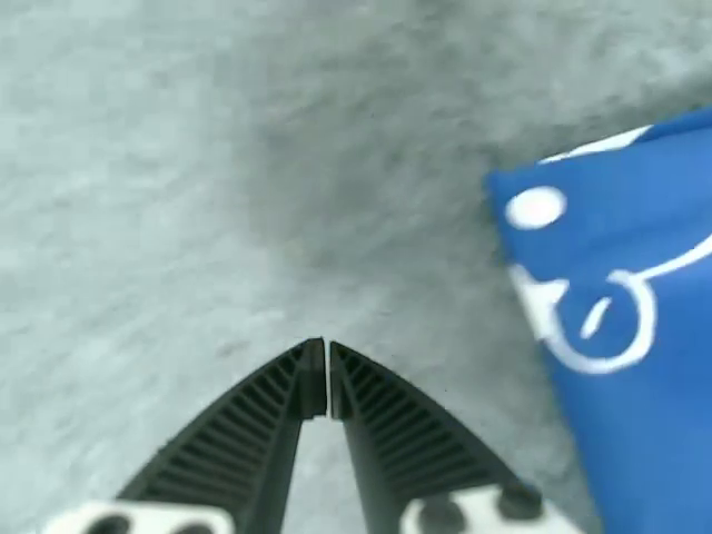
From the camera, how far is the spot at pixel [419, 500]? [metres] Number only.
0.077
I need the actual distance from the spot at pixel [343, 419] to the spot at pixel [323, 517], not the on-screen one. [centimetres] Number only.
8.6
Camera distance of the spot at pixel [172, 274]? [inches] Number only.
6.5
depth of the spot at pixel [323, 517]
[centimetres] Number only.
18.0
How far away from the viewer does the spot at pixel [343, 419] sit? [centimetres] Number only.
11.5
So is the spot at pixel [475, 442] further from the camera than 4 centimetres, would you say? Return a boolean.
True
